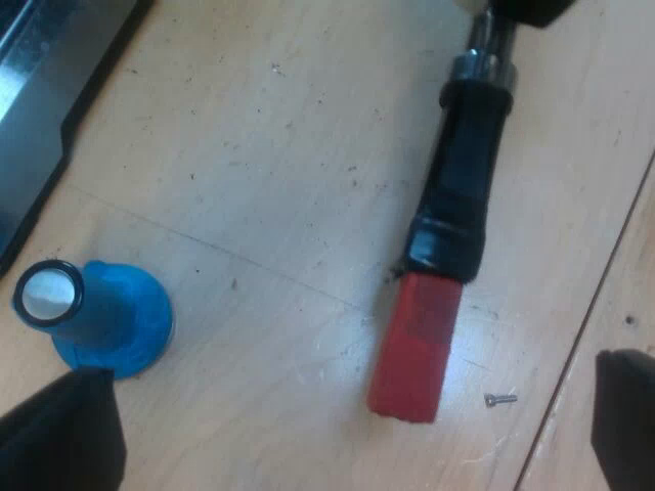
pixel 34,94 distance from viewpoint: 254mm
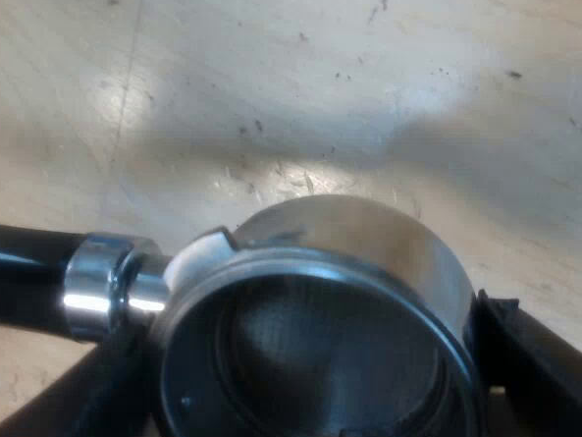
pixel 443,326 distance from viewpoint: 92mm
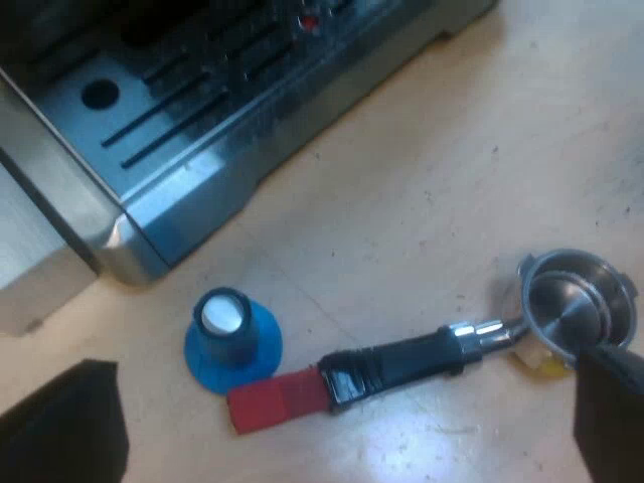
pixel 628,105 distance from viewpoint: 391mm
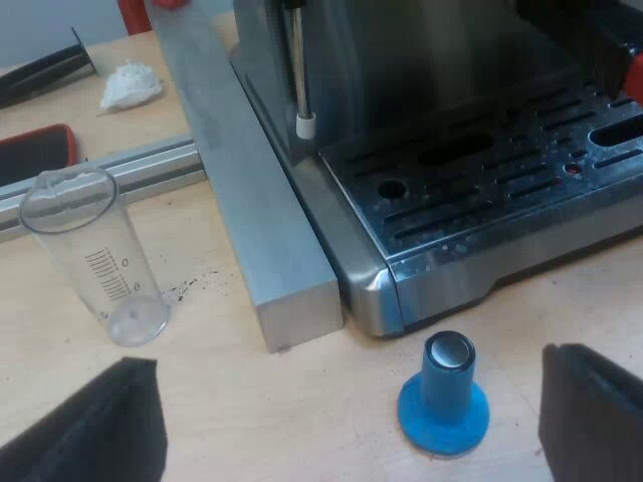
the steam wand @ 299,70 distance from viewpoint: 371mm
